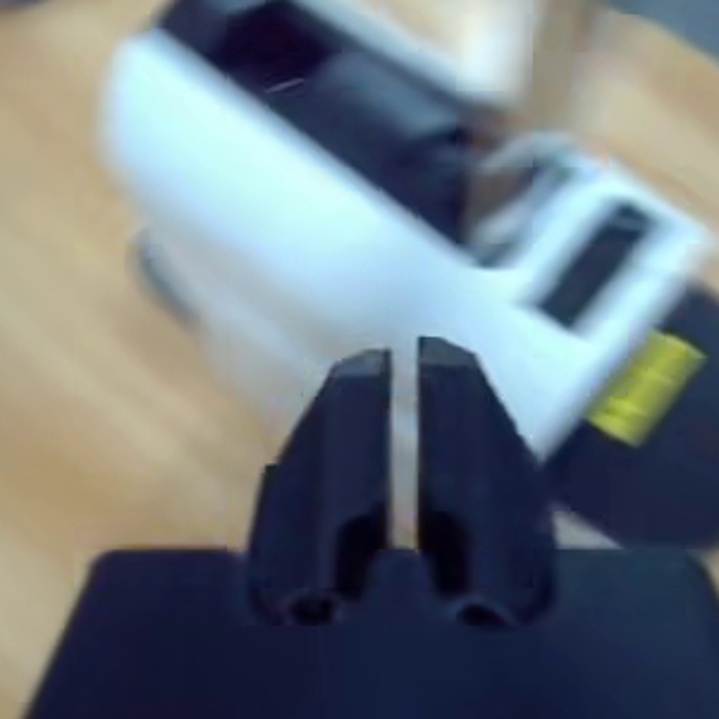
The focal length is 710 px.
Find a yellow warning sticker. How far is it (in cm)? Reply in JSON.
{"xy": [662, 369], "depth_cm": 25.0}
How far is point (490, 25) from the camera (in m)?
0.534
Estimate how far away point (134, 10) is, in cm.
52.3
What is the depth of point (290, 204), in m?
0.222
